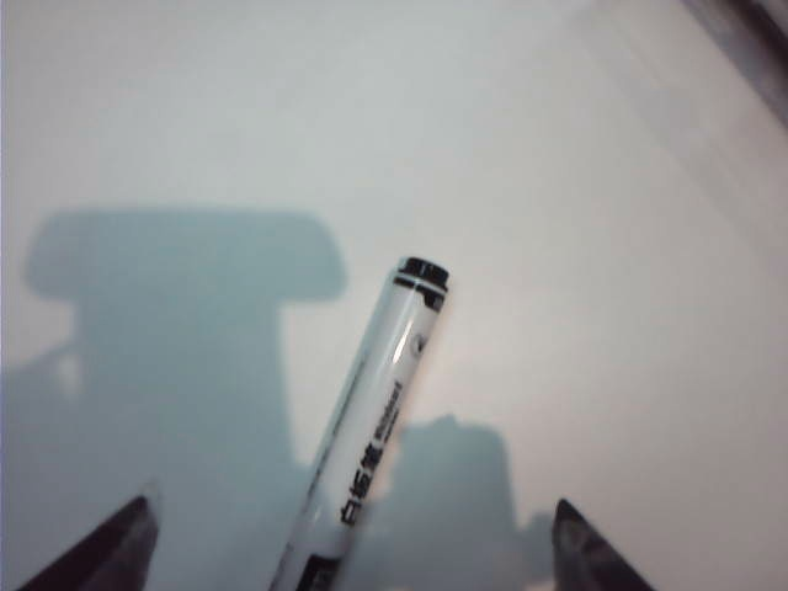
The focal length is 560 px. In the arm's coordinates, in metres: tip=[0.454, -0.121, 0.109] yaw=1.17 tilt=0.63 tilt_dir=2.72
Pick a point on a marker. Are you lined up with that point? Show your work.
Marker: at (371, 414)
Spot straight below the gripper: (364, 467)
Offset right in the image ≈ 0.001 m
Offset up in the image ≈ 0.013 m
Image right, in the arm's axes = (cos(yaw), sin(yaw)) = (cos(1.17), sin(1.17)) = (0.390, 0.921)
Image up, in the arm's axes = (-sin(yaw), cos(yaw)) = (-0.921, 0.390)
Move = offset right × image right + offset up × image up = 0.001 × (0.390, 0.921) + 0.013 × (-0.921, 0.390) = (-0.012, 0.006) m
New position = tip + move = (0.454, -0.121) + (-0.012, 0.006) = (0.442, -0.115) m
Distance to move = √((-0.012)² + 0.006²) = 0.013 m
Lined up (within 0.02 m)? 0.013 < 0.02, so yes
